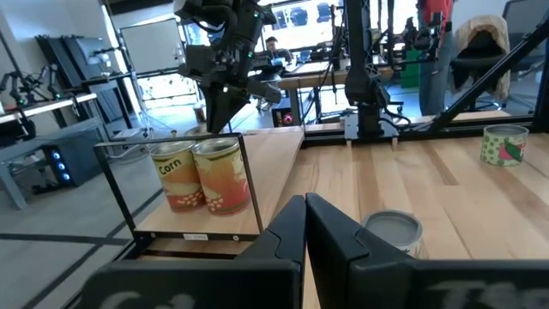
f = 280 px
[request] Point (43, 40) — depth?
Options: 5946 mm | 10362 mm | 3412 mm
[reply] 3412 mm
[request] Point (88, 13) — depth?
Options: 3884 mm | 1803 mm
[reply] 3884 mm
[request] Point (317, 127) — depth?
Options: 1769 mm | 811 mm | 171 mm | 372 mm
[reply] 811 mm
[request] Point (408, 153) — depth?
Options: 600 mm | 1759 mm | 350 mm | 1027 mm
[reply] 600 mm
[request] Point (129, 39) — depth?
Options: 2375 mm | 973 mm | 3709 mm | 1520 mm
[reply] 3709 mm
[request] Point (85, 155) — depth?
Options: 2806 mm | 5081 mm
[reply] 2806 mm
